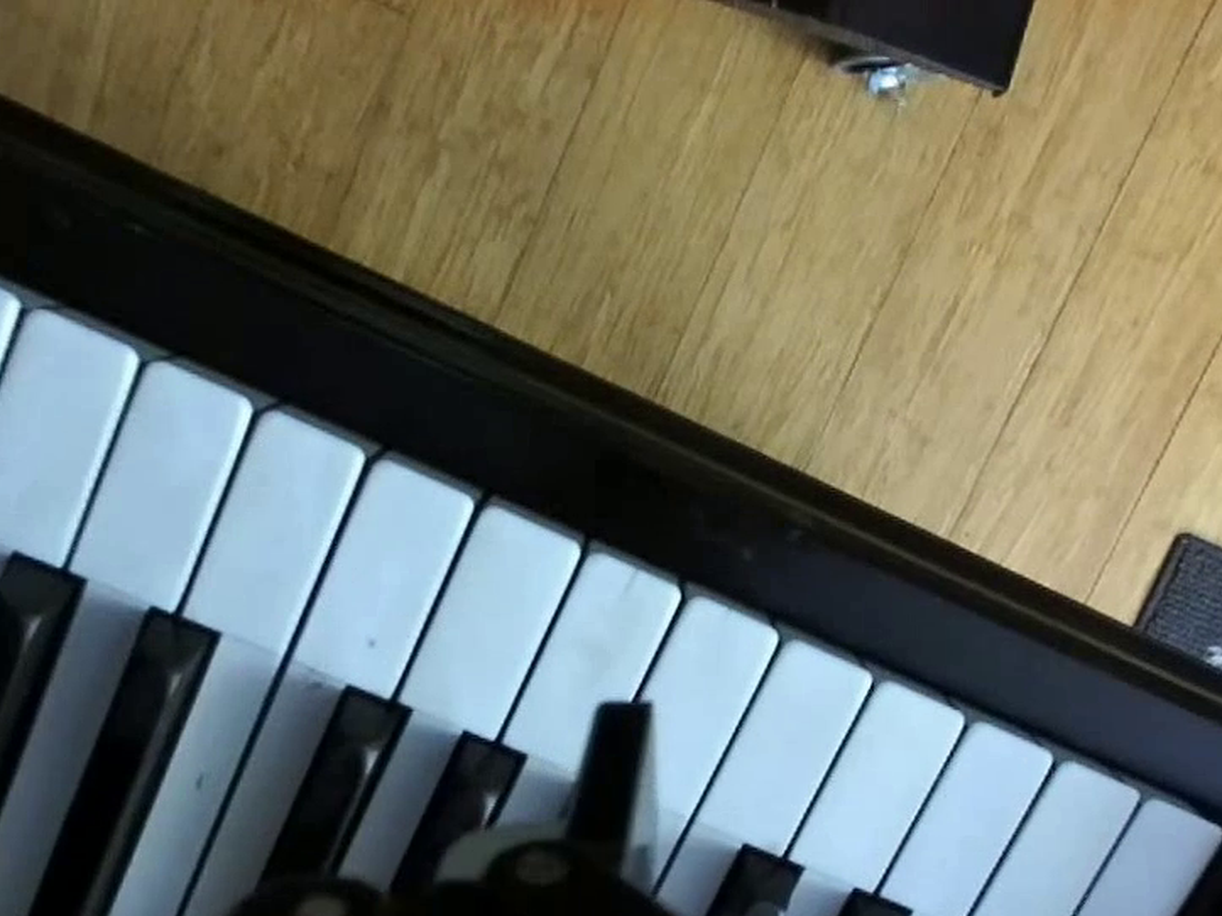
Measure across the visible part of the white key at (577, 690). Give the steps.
Real size ≈ 6.4 cm
Endpoints: (512, 822), (639, 567)
Size in the image = √((639 − 512)² + (822 − 567)²) = 285 px
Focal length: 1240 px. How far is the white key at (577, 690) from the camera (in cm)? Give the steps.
Distance from the camera = focal length × real size ÷ size in the image = 1240 × 6.4 ÷ 285 = 27.8 cm
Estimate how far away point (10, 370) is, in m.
0.243
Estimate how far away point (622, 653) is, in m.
0.268
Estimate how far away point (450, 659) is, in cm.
26.5
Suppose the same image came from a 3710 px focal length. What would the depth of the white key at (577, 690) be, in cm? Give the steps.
Distance from the camera = focal length × real size ÷ size in the image = 3710 × 6.4 ÷ 285 = 83.3 cm
